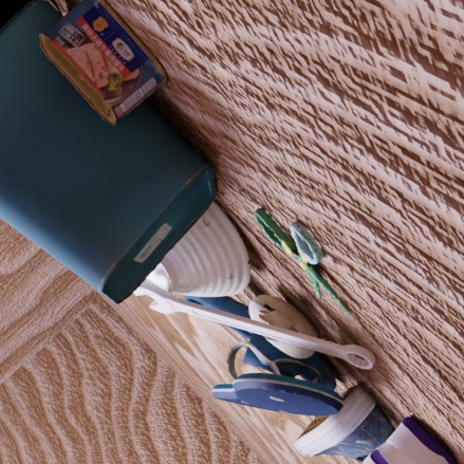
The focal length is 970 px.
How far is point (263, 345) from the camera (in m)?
1.12
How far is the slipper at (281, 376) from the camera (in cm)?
105.7
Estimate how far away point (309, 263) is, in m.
0.83
